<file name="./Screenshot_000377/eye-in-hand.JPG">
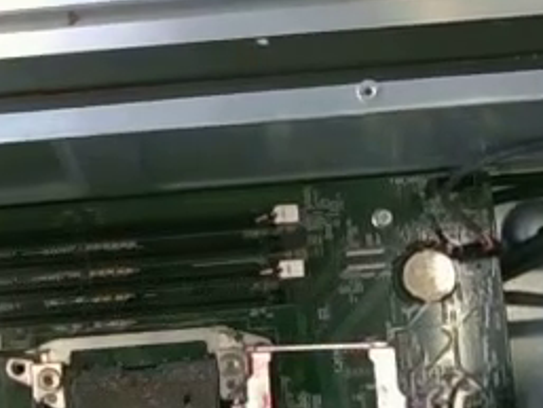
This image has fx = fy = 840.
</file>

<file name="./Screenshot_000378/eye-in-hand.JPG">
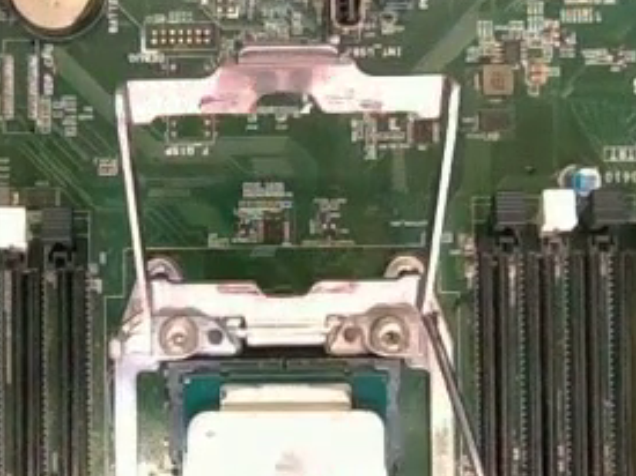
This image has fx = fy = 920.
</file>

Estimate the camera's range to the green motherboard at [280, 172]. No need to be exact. ~21 cm
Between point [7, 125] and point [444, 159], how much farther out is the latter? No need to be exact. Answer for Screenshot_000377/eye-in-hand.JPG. ~15 cm
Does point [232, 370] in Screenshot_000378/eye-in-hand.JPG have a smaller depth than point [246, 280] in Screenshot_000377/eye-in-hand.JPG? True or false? true
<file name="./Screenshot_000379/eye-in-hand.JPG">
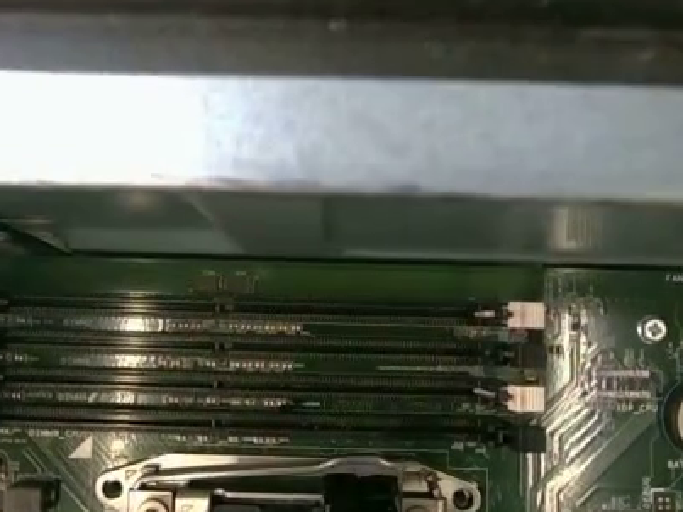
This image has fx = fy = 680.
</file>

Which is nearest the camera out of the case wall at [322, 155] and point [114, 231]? the case wall at [322, 155]
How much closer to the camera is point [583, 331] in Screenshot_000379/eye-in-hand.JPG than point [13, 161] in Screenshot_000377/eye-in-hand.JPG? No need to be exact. 8 cm
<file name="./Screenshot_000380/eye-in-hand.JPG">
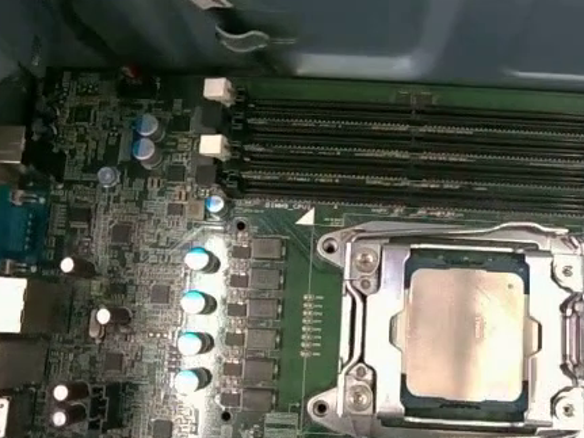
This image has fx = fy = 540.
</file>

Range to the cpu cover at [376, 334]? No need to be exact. ~18 cm
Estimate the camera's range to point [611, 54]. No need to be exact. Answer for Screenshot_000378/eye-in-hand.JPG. ~21 cm
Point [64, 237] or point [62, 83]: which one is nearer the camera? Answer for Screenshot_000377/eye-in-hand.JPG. point [62, 83]
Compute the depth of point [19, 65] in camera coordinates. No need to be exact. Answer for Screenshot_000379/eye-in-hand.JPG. ~4 cm
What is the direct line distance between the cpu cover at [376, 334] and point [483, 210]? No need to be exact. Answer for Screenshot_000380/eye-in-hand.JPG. ~6 cm
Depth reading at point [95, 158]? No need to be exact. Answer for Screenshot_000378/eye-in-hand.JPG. ~20 cm
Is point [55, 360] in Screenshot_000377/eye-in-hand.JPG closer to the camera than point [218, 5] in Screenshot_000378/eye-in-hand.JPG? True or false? false
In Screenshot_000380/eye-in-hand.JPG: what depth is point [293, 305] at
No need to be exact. ~19 cm
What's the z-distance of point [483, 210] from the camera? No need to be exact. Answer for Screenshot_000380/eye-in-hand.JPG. ~19 cm
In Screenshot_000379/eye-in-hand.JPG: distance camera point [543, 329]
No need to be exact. ~19 cm
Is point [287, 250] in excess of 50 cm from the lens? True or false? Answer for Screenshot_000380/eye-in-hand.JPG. false
